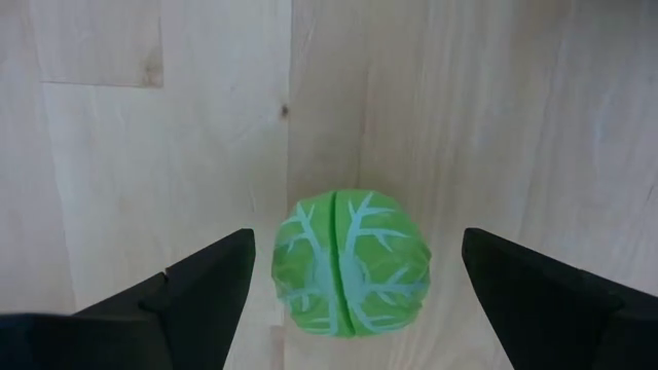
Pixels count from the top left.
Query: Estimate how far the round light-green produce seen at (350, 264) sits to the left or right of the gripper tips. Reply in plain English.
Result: Roughly 0.2 inches to the left for the round light-green produce seen at (350, 264).
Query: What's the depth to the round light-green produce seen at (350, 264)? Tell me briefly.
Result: Looks like 3.7 inches.
